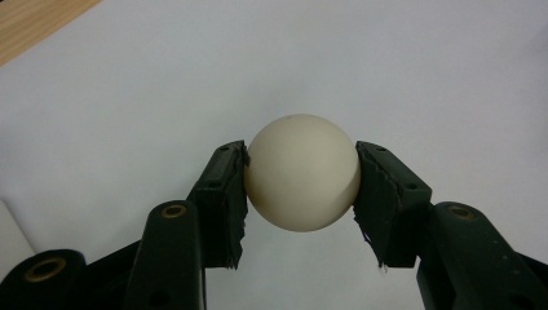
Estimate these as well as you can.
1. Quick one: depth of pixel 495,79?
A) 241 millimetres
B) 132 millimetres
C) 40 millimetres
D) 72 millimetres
A
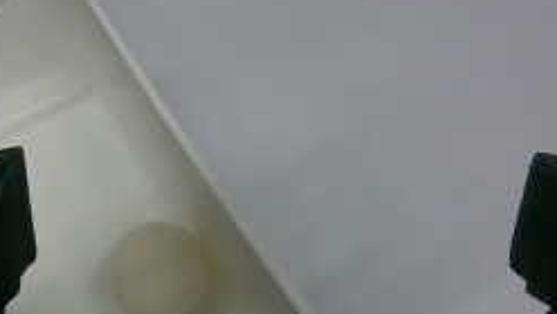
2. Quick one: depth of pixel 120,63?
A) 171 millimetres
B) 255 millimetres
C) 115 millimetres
A
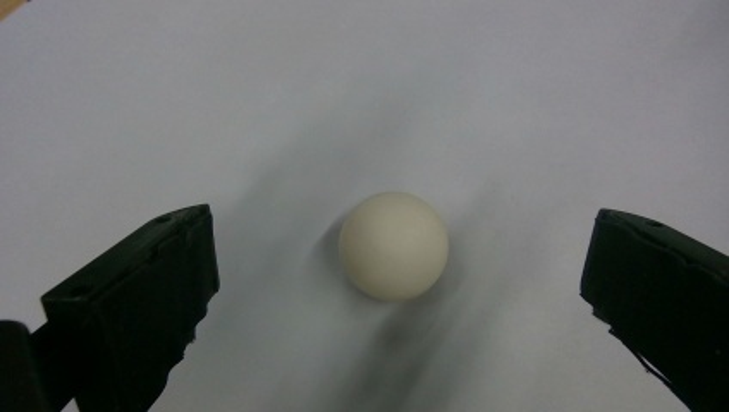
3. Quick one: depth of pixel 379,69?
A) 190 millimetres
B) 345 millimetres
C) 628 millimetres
A
